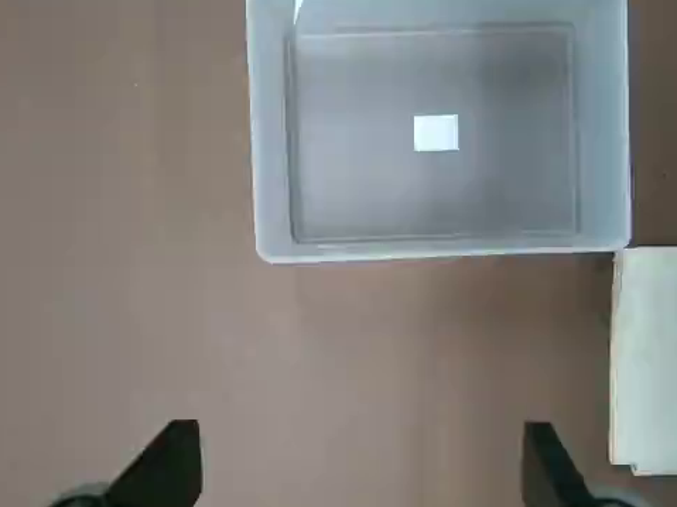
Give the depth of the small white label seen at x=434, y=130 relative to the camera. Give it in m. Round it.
0.57 m
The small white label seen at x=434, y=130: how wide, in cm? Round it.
4 cm
